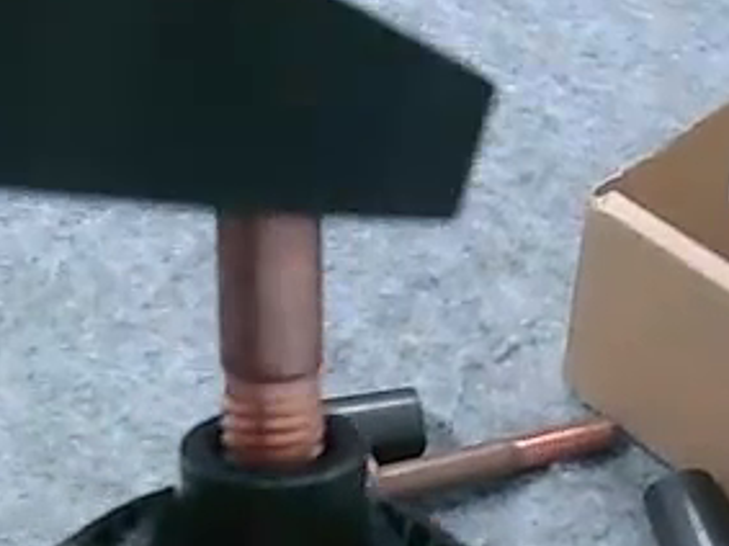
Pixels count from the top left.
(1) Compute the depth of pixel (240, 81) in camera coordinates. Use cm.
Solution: Roughly 10.1 centimeters from the viewpoint.
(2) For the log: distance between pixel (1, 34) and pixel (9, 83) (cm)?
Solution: Looks like 0.3 centimeters.
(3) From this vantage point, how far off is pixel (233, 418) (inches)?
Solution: Close to 4.7 inches.
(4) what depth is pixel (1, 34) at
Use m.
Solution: About 0.083 meters.
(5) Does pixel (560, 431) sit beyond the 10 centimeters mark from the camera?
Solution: Yes
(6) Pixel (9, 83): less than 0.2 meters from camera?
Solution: Yes
